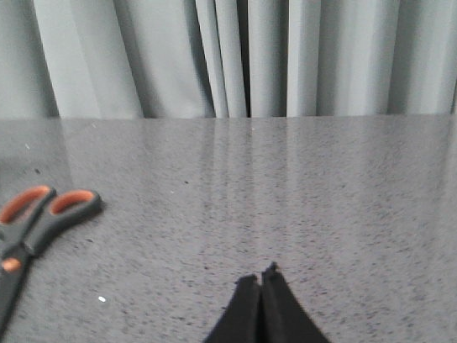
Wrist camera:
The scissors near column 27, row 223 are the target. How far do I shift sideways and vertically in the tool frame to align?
17.8 centimeters left; 6.2 centimeters down

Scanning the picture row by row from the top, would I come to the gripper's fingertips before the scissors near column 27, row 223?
no

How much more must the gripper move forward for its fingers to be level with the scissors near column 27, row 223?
19.3 centimeters

